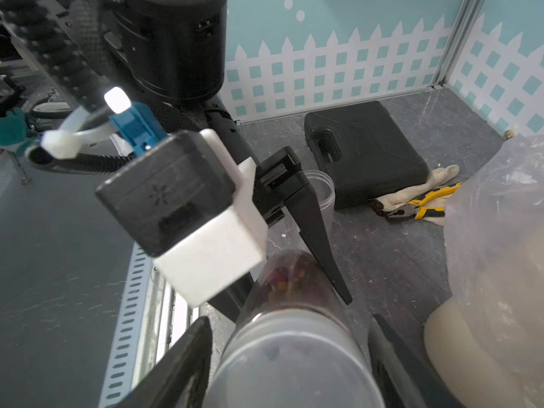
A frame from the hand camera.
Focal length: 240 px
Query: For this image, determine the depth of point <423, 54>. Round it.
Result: around 66 cm
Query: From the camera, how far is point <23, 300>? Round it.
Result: around 44 cm
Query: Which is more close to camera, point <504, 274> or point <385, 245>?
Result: point <504, 274>
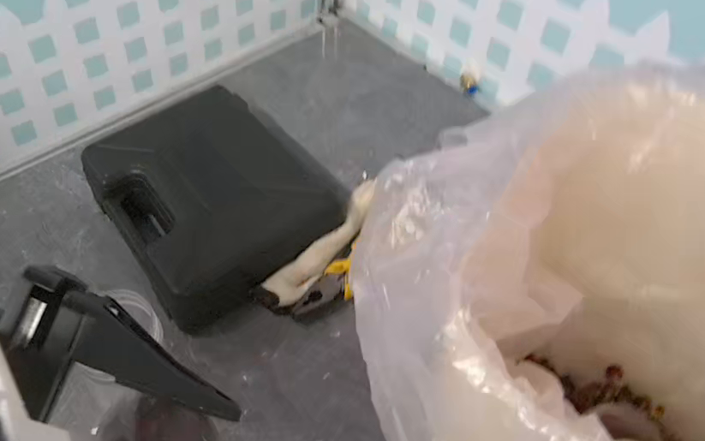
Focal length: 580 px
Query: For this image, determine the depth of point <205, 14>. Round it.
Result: around 80 cm
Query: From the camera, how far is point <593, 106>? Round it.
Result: around 32 cm
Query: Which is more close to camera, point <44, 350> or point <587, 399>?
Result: point <44, 350>
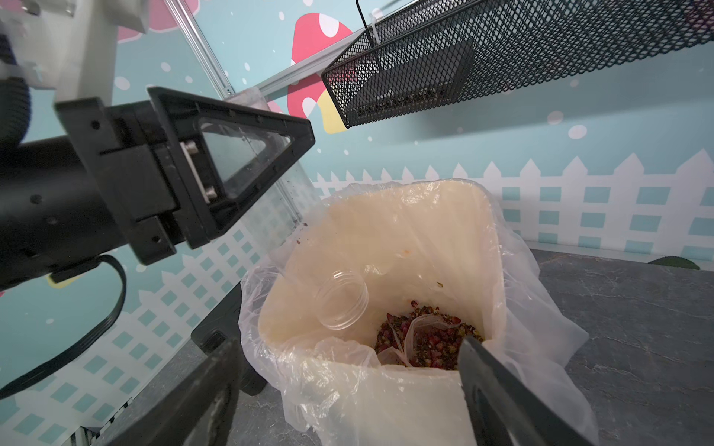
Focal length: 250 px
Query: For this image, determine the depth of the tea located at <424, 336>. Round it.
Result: around 40 cm
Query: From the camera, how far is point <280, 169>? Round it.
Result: around 16 cm
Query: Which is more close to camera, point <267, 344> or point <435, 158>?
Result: point <267, 344>
